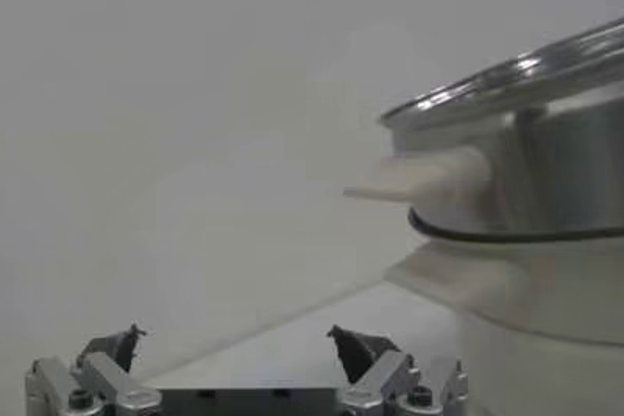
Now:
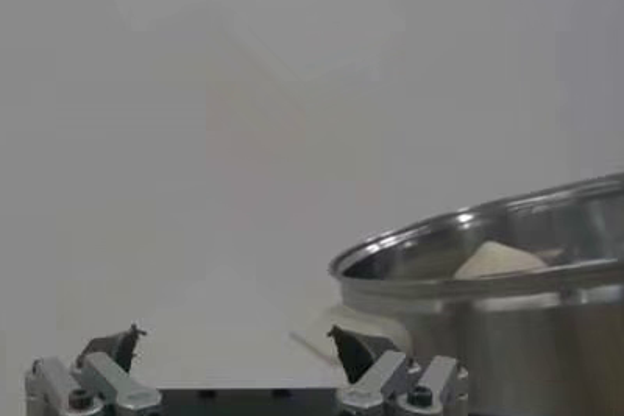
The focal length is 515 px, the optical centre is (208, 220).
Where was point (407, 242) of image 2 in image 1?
[464, 95]
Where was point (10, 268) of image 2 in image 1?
[32, 187]
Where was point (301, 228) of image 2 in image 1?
[332, 116]
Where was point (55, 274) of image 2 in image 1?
[79, 190]
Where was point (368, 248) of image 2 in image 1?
[420, 105]
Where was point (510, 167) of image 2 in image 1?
[556, 28]
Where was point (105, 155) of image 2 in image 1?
[117, 56]
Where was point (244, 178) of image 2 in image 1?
[267, 68]
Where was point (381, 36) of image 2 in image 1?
out of view
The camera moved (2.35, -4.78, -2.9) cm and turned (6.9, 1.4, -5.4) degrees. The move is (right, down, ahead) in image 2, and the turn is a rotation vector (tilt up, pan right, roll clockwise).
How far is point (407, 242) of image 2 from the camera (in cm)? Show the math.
Same point in image 1: (464, 95)
Lens distortion: small
Corrected for the turn = (464, 95) rotated by (-6.9, -1.4, 5.4) degrees = (451, 183)
Parallax in y = 183 - 242 = -59 px
Pixels from centre = 183 - 220 = -37 px
Depth = (focal length * move down - pixels from centre * move ahead) / parallax = (515 * (-4.78) - (-37) * (-2.9)) / (-59) = (-2461.7 - 107.3) / (-59) = -2569 / (-59) = 43.5 cm
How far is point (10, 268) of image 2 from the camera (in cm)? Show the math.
Same point in image 1: (32, 187)
Lens distortion: small
Corrected for the turn = (32, 187) rotated by (-6.9, -1.4, 5.4) degrees = (19, 232)
Parallax in y = 232 - 268 = -36 px
Pixels from centre = 232 - 220 = 12 px
Depth = (focal length * move down - pixels from centre * move ahead) / parallax = (515 * (-4.78) - 12 * (-2.9)) / (-36) = (-2461.7 - (-34.8)) / (-36) = -2426.9 / (-36) = 67.4 cm
